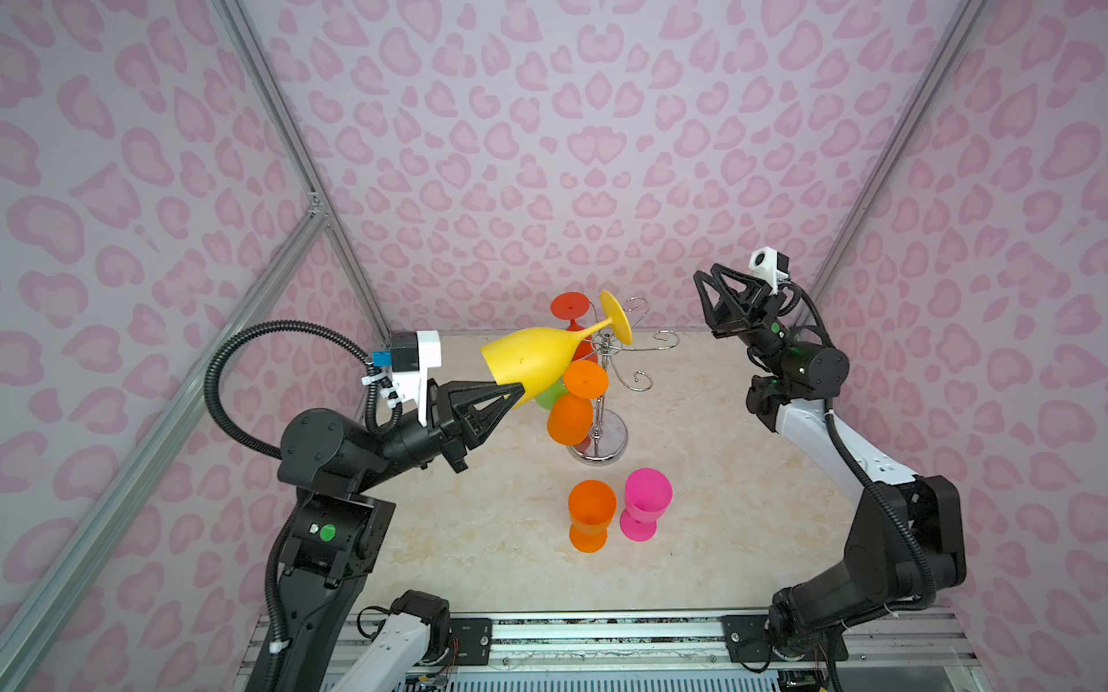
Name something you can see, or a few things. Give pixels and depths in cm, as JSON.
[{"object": "pink plastic wine glass", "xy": [647, 491], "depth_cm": 76.1}, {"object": "aluminium diagonal frame bar", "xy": [108, 497], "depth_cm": 51.0}]
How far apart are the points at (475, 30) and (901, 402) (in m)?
1.085
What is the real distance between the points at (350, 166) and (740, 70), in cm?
78.8
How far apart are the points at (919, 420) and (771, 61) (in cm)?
73.6
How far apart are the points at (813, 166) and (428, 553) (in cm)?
112.4
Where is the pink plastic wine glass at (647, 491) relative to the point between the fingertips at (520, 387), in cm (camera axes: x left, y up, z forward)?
-19.2, -19.5, 27.7
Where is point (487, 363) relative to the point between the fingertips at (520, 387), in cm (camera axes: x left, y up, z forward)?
3.4, 2.7, -1.0
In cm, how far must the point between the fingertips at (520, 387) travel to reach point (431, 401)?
9.6
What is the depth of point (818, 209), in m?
0.983
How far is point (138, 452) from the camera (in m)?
0.550
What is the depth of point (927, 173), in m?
0.823
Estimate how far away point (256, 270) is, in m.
0.778
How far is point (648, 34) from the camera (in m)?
0.754
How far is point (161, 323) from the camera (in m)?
0.601
